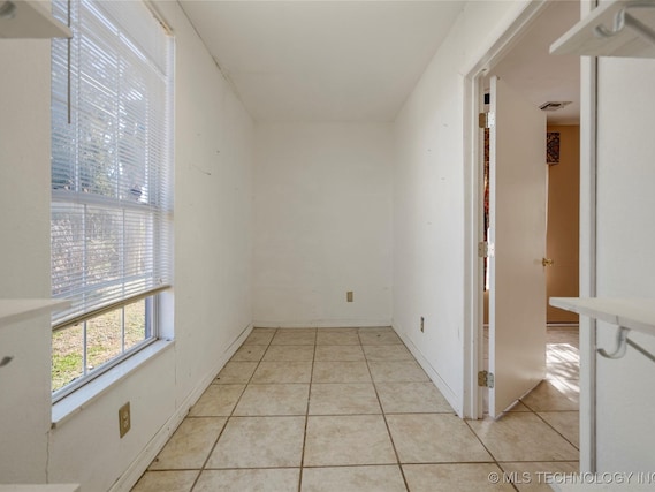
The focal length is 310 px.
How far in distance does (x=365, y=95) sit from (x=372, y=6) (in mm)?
1194

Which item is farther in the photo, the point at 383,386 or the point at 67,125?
the point at 383,386

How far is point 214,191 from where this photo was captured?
2.38 metres

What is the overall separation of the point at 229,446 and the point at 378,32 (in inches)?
105

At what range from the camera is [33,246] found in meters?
0.93

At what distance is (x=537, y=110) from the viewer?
211 cm

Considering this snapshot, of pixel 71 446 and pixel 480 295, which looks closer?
pixel 71 446

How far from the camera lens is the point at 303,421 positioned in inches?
73.8

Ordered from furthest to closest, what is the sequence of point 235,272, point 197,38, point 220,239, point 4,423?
point 235,272 → point 220,239 → point 197,38 → point 4,423

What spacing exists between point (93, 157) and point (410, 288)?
2610 millimetres

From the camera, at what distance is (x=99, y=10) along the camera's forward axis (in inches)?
47.8

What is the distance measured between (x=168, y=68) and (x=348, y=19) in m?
1.11

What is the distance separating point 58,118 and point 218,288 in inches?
64.9

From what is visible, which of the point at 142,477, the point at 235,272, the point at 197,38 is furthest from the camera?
the point at 235,272

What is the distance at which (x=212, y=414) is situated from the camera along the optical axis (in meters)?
1.95

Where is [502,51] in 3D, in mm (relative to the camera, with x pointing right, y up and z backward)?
(889, 986, -1575)

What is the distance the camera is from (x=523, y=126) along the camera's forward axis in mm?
1995

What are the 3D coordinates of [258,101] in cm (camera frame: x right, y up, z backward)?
(-70, 147, -320)

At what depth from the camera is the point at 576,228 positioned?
3.73 metres

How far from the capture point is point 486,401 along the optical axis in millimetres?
2040

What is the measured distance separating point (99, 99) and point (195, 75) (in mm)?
998

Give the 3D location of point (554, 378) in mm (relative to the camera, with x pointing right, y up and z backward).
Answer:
(1777, -1036, -2427)
